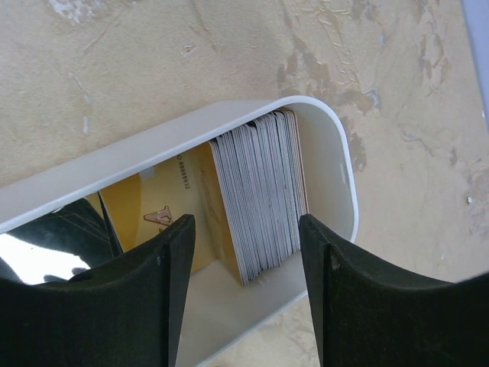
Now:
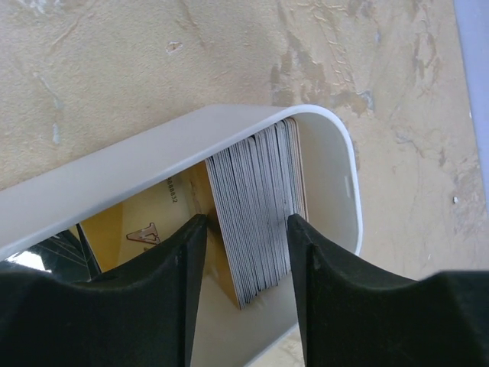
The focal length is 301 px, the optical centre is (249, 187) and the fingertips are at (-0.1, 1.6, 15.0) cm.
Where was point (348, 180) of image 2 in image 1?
[342, 167]
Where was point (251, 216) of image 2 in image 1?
[254, 199]
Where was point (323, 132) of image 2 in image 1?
[319, 123]
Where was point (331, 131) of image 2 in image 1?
[325, 121]
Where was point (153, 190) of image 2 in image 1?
[167, 177]
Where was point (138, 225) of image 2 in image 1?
[154, 208]
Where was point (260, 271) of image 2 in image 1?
[263, 252]
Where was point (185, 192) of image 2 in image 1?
[196, 179]
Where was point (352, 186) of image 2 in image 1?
[347, 172]
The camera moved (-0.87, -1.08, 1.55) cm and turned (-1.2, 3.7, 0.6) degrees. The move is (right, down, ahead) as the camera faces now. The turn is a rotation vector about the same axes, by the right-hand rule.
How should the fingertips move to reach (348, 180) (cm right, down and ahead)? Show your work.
In image 1: (342, 167)
Lens distortion: small
Without the rotation = (342, 167) rotated by (1.2, -3.7, -0.6) degrees = (321, 160)
Parallax in x = 321 - 348 = -27 px
Pixels from centre = 321 - 249 = 72 px
Depth = (focal length * move right - pixels from centre * move ahead) / parallax = (301 * (-0.87) - 72 * 1.55) / (-27) = (-261.87 - 111.6) / (-27) = -373.47 / (-27) = 13.8 cm
Right of the camera = (x - centre x) * depth / focal length = (348 - 249) * 13.8 / 301 = 4.5 cm
Down from the camera = (y - centre y) * depth / focal length = (180 - 187) * 13.8 / 301 = -0.3 cm
Offset = (right, down, depth) - fingertips = (4.5, -0.3, 13.8) - (-0.1, 1.6, 15.0) = (4.6, -1.9, -1.2) cm
If I closed now, would that point be between the fingertips? no
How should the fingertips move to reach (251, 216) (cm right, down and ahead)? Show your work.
In image 1: (254, 199)
Lens distortion: small
Without the rotation = (254, 199) rotated by (1.2, -3.7, -0.6) degrees = (235, 193)
Parallax in y = 193 - 216 = -23 px
Pixels from centre = 193 - 187 = 6 px
Depth = (focal length * move down - pixels from centre * move ahead) / parallax = (301 * (-1.08) - 6 * 1.55) / (-23) = (-325.08 - 9.3) / (-23) = -334.38 / (-23) = 14.5 cm
Right of the camera = (x - centre x) * depth / focal length = (251 - 249) * 14.5 / 301 = 0.1 cm
Down from the camera = (y - centre y) * depth / focal length = (216 - 187) * 14.5 / 301 = 1.4 cm
Offset = (right, down, depth) - fingertips = (0.1, 1.4, 14.5) - (-0.1, 1.6, 15.0) = (0.2, -0.2, -0.5) cm
If I closed now, would that point be between the fingertips? yes
